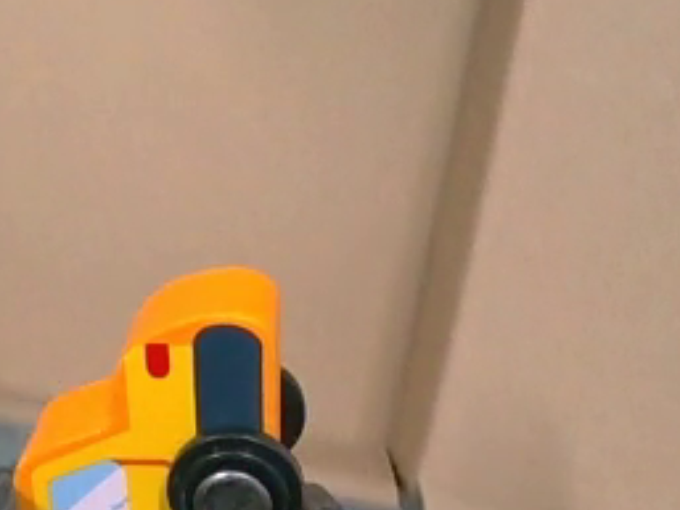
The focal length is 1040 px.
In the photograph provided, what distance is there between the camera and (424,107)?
31.2cm

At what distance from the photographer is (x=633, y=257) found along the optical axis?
9.41 inches

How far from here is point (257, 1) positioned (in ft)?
1.041

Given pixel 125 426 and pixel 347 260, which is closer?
pixel 125 426

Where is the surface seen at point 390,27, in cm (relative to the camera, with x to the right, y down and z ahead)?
(1.4, -6.5, 31.6)

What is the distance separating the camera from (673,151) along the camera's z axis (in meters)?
0.241

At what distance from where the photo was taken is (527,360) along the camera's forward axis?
0.790ft

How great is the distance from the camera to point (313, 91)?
31.3cm

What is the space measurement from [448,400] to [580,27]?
9.0cm

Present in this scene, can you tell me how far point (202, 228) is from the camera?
0.308 m

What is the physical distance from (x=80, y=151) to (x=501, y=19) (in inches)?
4.95

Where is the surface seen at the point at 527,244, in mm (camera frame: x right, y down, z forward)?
(42, -2, 245)

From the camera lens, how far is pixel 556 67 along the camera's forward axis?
25.1cm

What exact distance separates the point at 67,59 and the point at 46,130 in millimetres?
23

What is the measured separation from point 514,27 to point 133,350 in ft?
0.545

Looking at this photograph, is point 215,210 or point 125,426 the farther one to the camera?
point 215,210

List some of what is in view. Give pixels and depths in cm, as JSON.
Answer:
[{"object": "box", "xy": [136, 11], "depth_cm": 31.7}]

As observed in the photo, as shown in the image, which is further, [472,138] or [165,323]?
[472,138]
